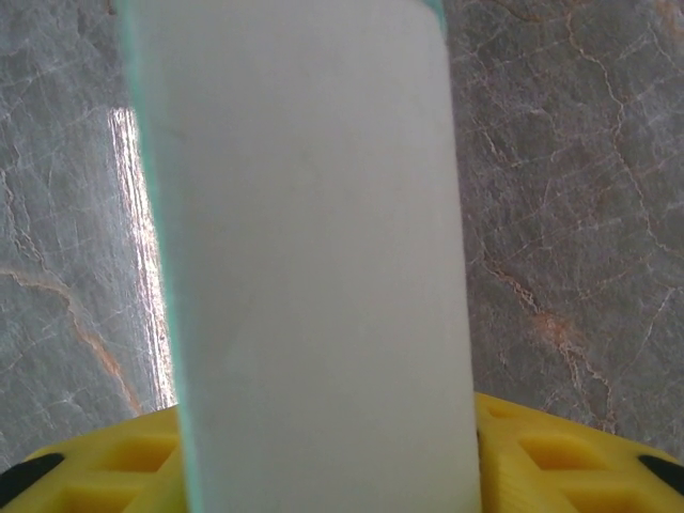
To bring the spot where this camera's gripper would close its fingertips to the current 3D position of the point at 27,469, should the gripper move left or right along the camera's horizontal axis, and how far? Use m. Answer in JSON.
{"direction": "left", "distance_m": 0.047}

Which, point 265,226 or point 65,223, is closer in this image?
point 265,226

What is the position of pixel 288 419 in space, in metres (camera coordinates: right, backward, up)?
(-0.007, -0.050, -0.020)

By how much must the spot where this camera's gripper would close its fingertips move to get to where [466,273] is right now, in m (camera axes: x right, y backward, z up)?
(0.045, -0.064, 0.028)

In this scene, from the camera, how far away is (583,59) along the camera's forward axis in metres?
0.15

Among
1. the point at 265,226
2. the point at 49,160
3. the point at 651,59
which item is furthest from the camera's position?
the point at 49,160

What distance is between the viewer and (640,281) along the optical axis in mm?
153

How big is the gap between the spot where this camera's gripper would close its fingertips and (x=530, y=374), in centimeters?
9.7

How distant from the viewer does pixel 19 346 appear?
0.18 metres

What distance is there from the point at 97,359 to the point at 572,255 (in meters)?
0.19

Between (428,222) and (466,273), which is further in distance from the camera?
(466,273)

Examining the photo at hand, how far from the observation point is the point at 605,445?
0.217 ft

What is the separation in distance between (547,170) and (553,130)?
1.4 centimetres

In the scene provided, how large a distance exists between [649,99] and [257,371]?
167mm

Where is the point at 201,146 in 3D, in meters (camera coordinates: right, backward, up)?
(-0.016, -0.047, 0.012)

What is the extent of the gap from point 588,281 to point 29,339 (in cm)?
22.7

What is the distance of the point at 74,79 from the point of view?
16.3cm

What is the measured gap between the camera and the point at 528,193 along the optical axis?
0.15 metres

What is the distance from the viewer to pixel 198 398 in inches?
1.92

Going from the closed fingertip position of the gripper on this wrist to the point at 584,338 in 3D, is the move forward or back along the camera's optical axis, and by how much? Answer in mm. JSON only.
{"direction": "forward", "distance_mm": 63}

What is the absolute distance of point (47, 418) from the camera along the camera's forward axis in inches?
7.02

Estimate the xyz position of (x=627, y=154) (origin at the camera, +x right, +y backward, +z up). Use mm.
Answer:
(101, -149, 35)

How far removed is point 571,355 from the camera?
0.16m

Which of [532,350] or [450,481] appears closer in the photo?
[450,481]

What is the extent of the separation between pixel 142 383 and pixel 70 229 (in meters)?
0.07

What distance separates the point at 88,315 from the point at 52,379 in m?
0.03

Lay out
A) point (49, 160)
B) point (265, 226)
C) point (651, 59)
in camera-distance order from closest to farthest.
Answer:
point (265, 226), point (651, 59), point (49, 160)
